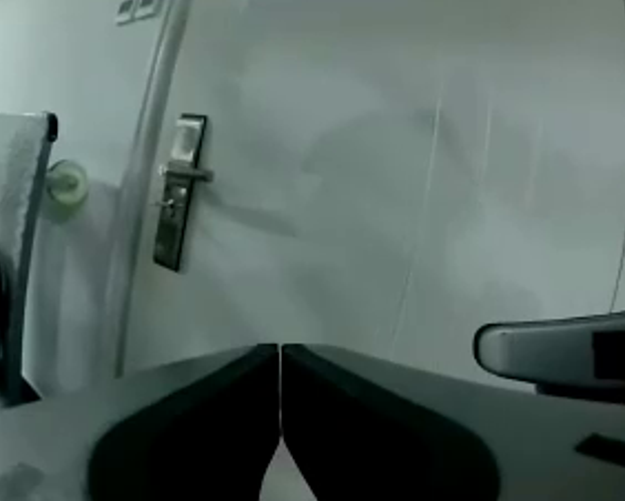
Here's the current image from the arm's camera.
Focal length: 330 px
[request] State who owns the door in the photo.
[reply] Can't tell from the photo.
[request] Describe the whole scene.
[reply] A pale door with a metal lever handle on a long plate fills most of the view, with its frame and a light wall to the left. Part of a dark-framed object and a round, pale greenish object are at the left edge. The black jaws of a gripper meet at the bottom, and a rounded grey object with a dark patch juts in from the right.
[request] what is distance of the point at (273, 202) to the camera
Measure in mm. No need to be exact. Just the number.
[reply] 578
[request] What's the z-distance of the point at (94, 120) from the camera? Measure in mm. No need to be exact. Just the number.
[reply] 809
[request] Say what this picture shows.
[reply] A gripper's dark jaws point toward a pale door with a metal handle mounted on a long plate.
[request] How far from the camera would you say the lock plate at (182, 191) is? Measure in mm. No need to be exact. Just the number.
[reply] 637
